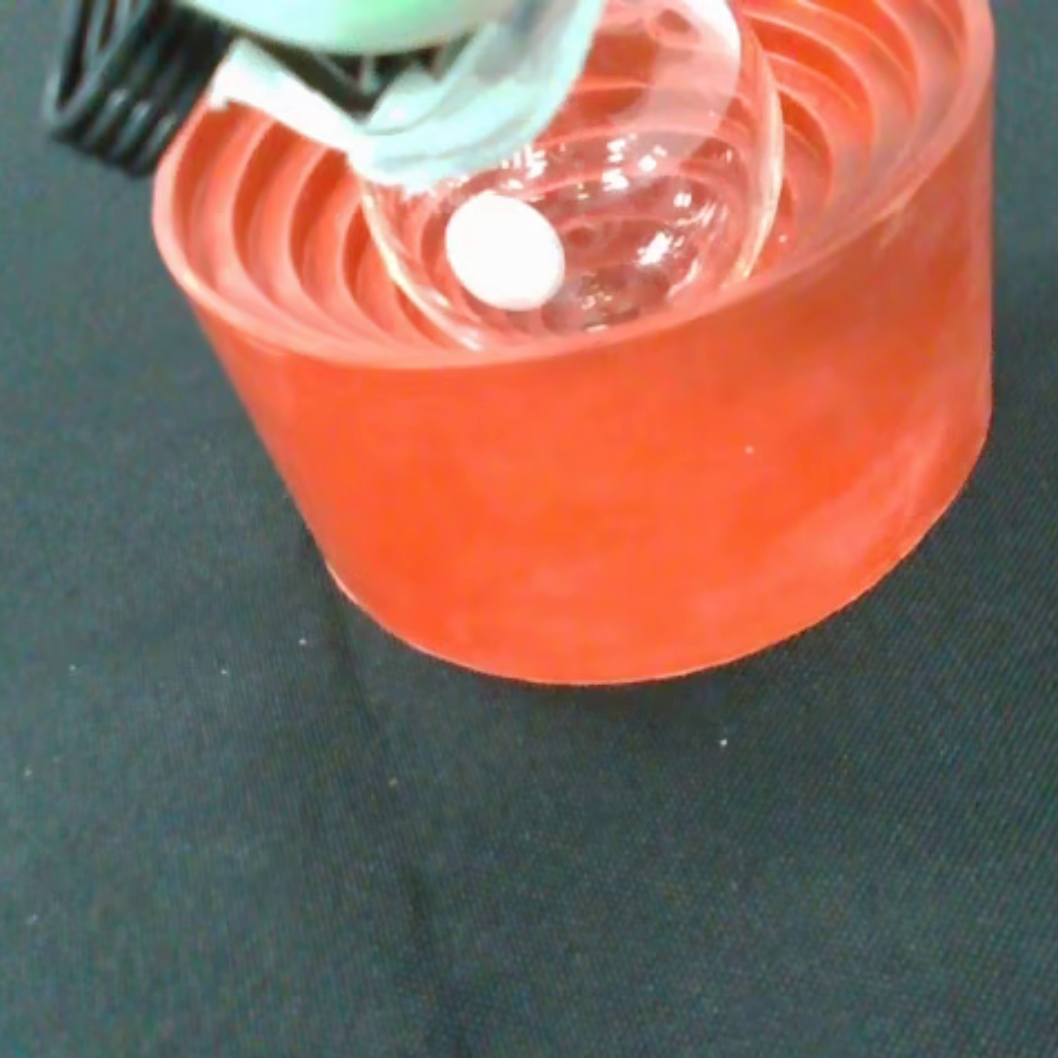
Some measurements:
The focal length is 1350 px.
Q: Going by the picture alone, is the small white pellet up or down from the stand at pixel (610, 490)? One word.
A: up
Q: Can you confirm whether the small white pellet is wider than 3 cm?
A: no
